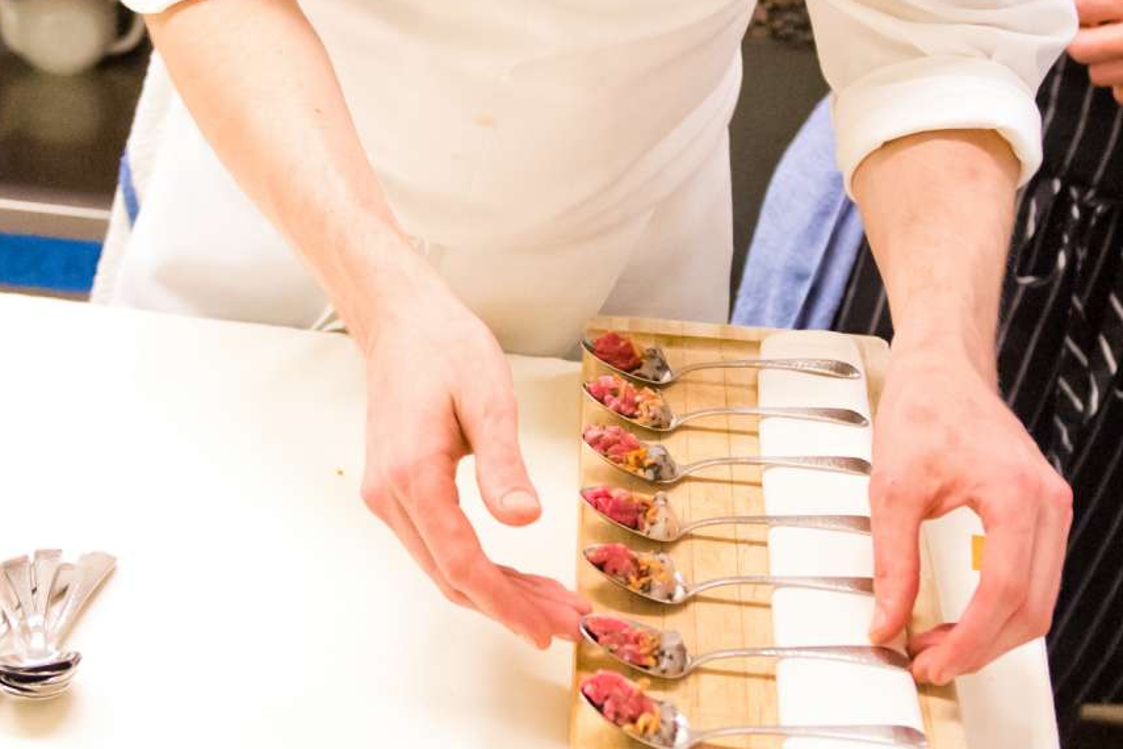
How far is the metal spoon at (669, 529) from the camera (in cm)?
125.6
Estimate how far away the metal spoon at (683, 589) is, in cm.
121.8
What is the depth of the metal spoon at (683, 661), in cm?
115.8
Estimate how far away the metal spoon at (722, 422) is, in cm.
135.7
